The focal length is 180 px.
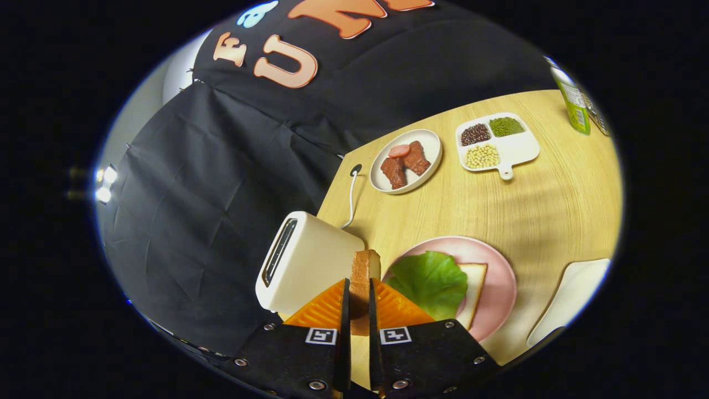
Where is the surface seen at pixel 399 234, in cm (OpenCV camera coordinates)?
(7.5, 6.0, 33.3)

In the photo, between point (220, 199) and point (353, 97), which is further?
point (220, 199)

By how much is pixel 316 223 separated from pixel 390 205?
0.590ft

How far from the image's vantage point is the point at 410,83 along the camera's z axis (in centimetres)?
45.2

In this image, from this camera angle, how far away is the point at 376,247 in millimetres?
357

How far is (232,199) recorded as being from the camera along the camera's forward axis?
76.8cm

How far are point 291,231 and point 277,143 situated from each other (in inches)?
32.64

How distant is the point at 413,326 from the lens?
66mm

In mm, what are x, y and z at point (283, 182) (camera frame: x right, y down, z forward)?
(-426, -155, 953)

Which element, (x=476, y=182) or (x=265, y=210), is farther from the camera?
(x=265, y=210)

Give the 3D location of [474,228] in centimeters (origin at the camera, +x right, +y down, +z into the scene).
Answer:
(17.0, 3.6, 22.8)

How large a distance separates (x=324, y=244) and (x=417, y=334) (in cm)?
25.1

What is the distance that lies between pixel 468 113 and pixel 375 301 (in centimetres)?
49.9

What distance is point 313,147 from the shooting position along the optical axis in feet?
3.164

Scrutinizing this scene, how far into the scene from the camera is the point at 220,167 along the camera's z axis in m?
0.725

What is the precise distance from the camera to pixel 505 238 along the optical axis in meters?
0.182

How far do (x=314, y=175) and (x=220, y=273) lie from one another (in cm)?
84.3

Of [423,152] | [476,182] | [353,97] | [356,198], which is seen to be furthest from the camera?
[353,97]

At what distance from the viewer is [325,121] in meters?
0.884

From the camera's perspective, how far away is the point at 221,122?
70.1 centimetres

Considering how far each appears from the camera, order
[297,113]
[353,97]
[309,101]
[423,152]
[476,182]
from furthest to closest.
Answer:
[297,113] → [309,101] → [353,97] → [423,152] → [476,182]

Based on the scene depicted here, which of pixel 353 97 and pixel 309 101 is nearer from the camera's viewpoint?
pixel 353 97

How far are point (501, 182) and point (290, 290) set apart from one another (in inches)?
15.38
